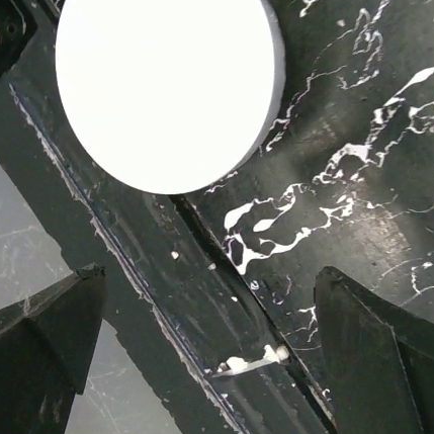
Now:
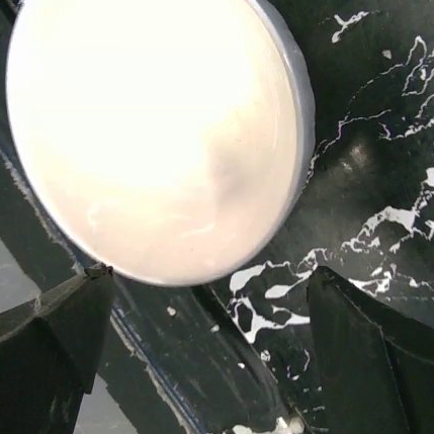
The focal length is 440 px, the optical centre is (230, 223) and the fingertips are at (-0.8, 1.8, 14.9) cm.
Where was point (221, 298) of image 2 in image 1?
[217, 237]
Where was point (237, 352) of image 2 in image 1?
[230, 287]
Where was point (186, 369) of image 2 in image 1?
[187, 309]
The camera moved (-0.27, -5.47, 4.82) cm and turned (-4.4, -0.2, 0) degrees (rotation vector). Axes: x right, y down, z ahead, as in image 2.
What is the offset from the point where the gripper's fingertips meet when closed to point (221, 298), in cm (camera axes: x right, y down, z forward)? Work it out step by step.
In image 1: (217, 237)
Lens distortion: small
Corrected for the turn = (217, 237) rotated by (4.4, 0.2, 0) degrees = (219, 203)
Disparity in y = 203 − 298 = -95 px
Pixels from centre = 203 − 223 = -20 px
Depth = (focal length × move down − pixels from centre × move ahead) / disparity = (440 × (-5.47) − (-20) × 4.82) / (-95) = (-2406.8 − (-96.4)) / (-95) = -2310.4 / (-95) = 24.3 cm
Right of the camera = (x − centre x) × depth / focal length = (221 − 230) × 24.3 / 440 = -0.5 cm
Down from the camera = (y − centre y) × depth / focal length = (298 − 223) × 24.3 / 440 = 4.1 cm
From the fingertips = (right, down, depth) − fingertips = (-0.5, 4.1, 24.3) − (-0.8, 1.8, 14.9) = (0.3, 2.3, 9.4) cm
Between the fingers? no
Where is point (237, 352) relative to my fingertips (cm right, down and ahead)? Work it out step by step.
In image 1: (230, 287)
Lens distortion: small
Corrected for the turn = (230, 287) rotated by (4.4, 0.2, 0) degrees = (232, 253)
Disparity in y = 253 − 352 = -99 px
Pixels from centre = 253 − 223 = 30 px
Depth = (focal length × move down − pixels from centre × move ahead) / disparity = (440 × (-5.47) − 30 × 4.82) / (-99) = (-2406.8 − 144.6) / (-99) = -2551.4 / (-99) = 25.8 cm
Right of the camera = (x − centre x) × depth / focal length = (237 − 230) × 25.8 / 440 = 0.4 cm
Down from the camera = (y − centre y) × depth / focal length = (352 − 223) × 25.8 / 440 = 7.6 cm
From the fingertips = (right, down, depth) − fingertips = (0.4, 7.6, 25.8) − (-0.8, 1.8, 14.9) = (1.2, 5.8, 10.9) cm
Between the fingers? no
